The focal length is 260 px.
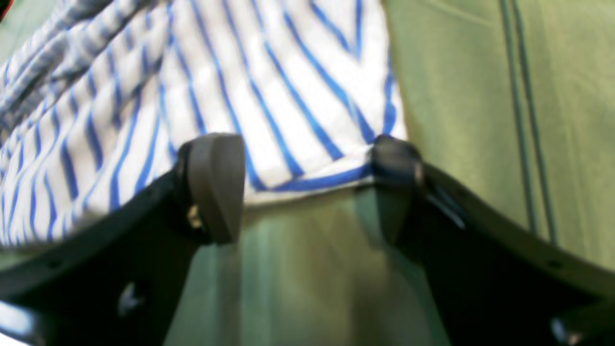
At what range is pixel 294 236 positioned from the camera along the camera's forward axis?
0.413ft

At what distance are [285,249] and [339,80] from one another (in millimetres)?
89

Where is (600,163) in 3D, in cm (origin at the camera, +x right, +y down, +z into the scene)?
(9.7, -0.3, 8.6)

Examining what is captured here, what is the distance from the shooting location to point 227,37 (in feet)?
0.571

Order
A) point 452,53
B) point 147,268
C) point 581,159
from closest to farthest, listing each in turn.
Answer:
point 147,268, point 581,159, point 452,53

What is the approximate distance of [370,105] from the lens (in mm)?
126

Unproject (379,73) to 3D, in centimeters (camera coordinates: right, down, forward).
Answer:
(3.5, -4.9, 12.9)

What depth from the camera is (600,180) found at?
85mm

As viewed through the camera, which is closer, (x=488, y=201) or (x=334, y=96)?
(x=488, y=201)

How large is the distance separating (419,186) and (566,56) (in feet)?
0.285

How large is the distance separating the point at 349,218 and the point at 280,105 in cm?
7.1

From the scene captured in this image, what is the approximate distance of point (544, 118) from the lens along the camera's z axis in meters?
0.097

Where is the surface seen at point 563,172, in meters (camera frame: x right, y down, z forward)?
(0.088, 0.000, 0.090)

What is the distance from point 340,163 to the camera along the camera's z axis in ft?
0.407

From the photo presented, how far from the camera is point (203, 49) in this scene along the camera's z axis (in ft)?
0.580

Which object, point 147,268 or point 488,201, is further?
point 488,201

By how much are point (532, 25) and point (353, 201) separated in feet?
0.343

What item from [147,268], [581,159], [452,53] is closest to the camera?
[147,268]

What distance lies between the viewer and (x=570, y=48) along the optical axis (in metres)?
0.100

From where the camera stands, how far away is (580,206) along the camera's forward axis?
0.085m

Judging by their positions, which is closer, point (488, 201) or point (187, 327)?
point (488, 201)

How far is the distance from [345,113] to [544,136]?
0.255 ft
